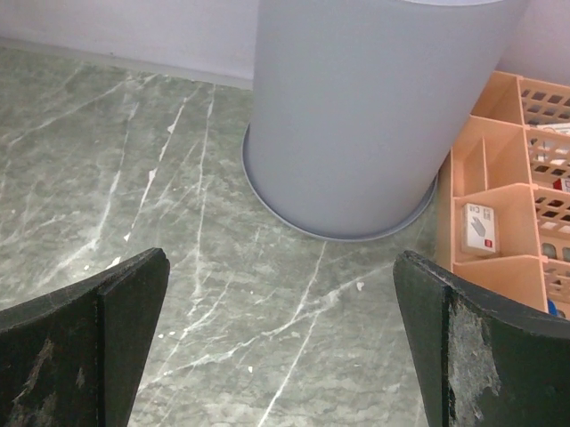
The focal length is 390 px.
(1) How far is the upturned grey bin at x=374, y=115 away from the spot at pixel x=322, y=406? Use a full sentence.
Solution: A string stretched from the upturned grey bin at x=374, y=115 to the spot at pixel x=322, y=406 would measure 26.4 centimetres.
(2) How far is the spot at pixel x=466, y=284 away from the spot at pixel x=292, y=314? Use a full sentence.
Solution: A string stretched from the spot at pixel x=466, y=284 to the spot at pixel x=292, y=314 would measure 30.6 centimetres.
(3) How far is the spot at pixel x=510, y=85 away from the spot at pixel x=561, y=339? Use a full sentence.
Solution: A string stretched from the spot at pixel x=510, y=85 to the spot at pixel x=561, y=339 would measure 49.9 centimetres.
(4) How far is the spot at pixel x=508, y=215 away from the spot at pixel x=236, y=75? Use a full sentence.
Solution: A string stretched from the spot at pixel x=508, y=215 to the spot at pixel x=236, y=75 would measure 39.6 centimetres.
(5) What's the camera depth reading for the upturned grey bin at x=374, y=115? Use a full sentence.
Solution: In camera coordinates, the upturned grey bin at x=374, y=115 has a depth of 28.6 centimetres.
(6) Work out how far the spot at pixel x=466, y=284 is from the camera's viewpoint. Use a full sentence.
Solution: Seen from the camera, the spot at pixel x=466, y=284 lies at a depth of 10.4 centimetres.
(7) What's the range from the camera to the spot at pixel x=322, y=406? Use a full sentence.
Solution: The picture puts the spot at pixel x=322, y=406 at a depth of 35.7 centimetres.
